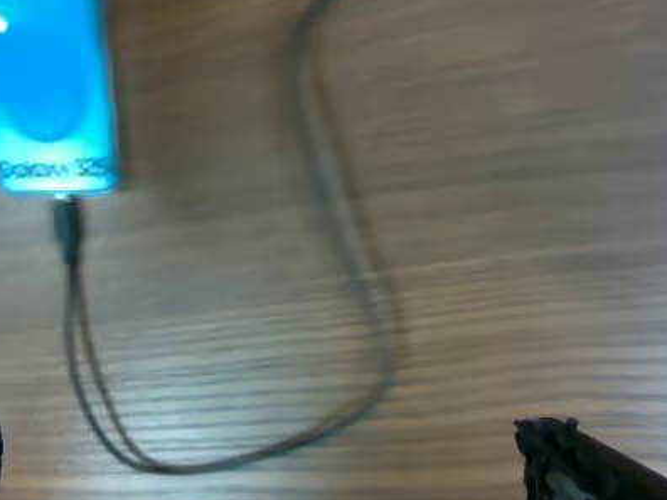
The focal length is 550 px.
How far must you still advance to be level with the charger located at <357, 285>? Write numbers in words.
Fifteen centimetres.
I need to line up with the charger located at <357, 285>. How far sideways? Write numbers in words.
Right four centimetres.
